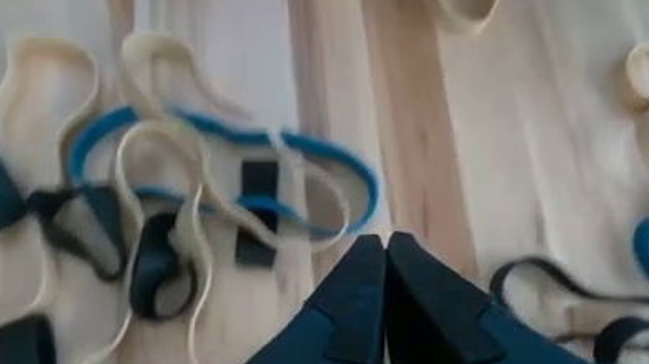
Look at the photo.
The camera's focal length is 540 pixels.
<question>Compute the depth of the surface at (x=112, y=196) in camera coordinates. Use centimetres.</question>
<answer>It's 24.9 cm away.</answer>
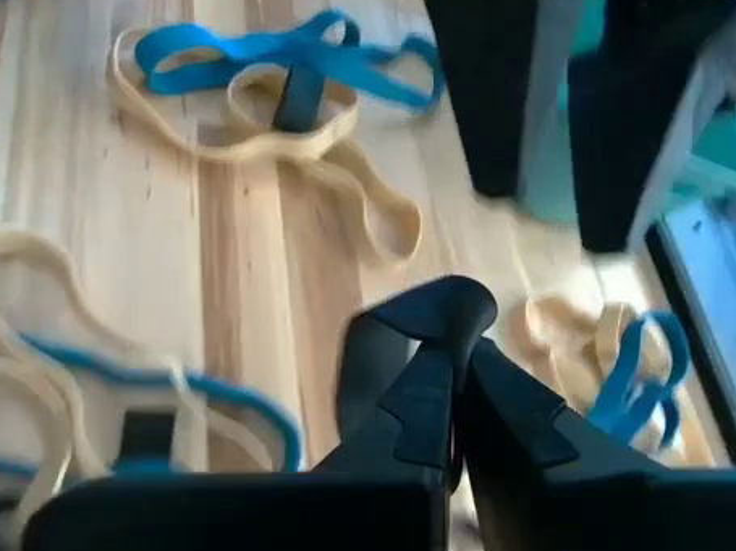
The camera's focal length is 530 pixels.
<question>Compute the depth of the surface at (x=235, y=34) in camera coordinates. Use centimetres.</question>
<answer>It's 33.7 cm away.</answer>
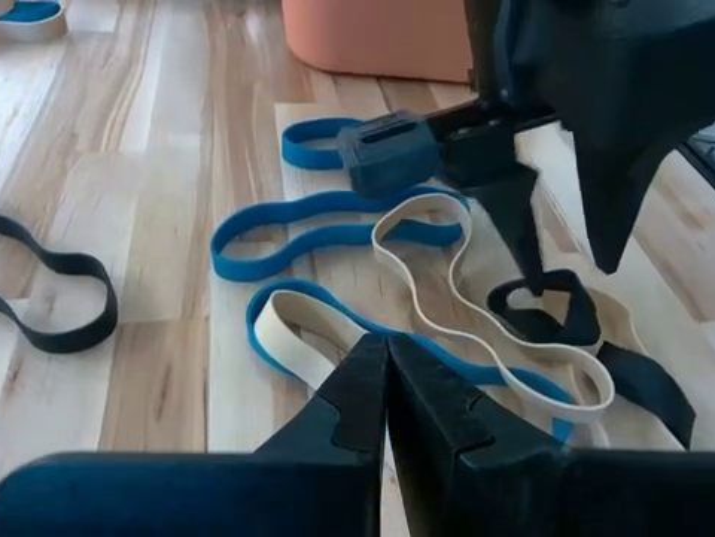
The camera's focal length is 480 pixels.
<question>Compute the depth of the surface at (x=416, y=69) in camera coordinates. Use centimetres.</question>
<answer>It's 39.9 cm away.</answer>
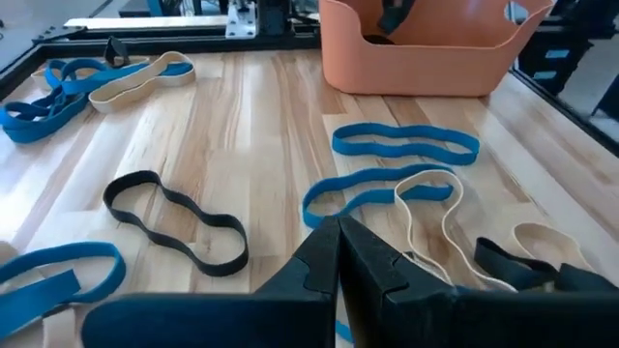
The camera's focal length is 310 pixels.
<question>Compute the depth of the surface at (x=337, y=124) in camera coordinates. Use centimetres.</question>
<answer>It's 37.9 cm away.</answer>
